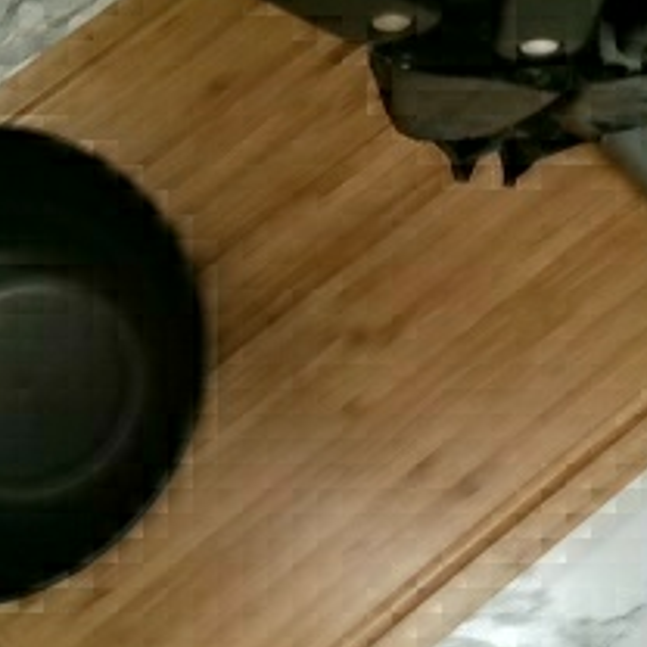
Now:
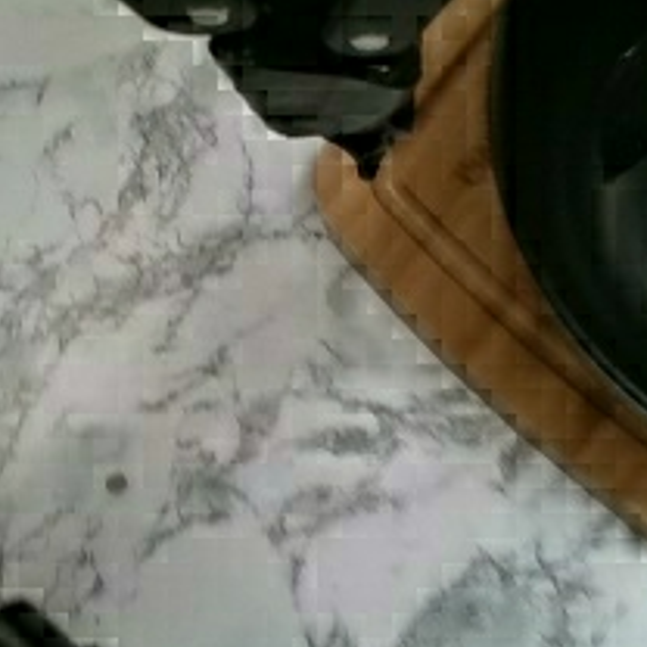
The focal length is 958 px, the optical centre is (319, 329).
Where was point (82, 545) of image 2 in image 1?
out of view
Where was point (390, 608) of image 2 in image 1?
out of view
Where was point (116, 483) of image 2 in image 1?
out of view
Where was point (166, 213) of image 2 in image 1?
out of view
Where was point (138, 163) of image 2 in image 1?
out of view
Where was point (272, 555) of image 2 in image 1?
out of view
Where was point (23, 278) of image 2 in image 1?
out of view
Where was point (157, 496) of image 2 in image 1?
out of view
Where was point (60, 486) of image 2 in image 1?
out of view
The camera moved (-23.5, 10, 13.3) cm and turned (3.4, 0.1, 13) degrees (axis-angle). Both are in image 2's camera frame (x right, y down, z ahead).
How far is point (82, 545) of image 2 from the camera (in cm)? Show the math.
Same point in image 1: out of view, so can't triangulate
Depth ≈ 27.7 cm
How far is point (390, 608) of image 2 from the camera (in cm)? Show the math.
Same point in image 1: out of view, so can't triangulate
Depth ≈ 26.1 cm
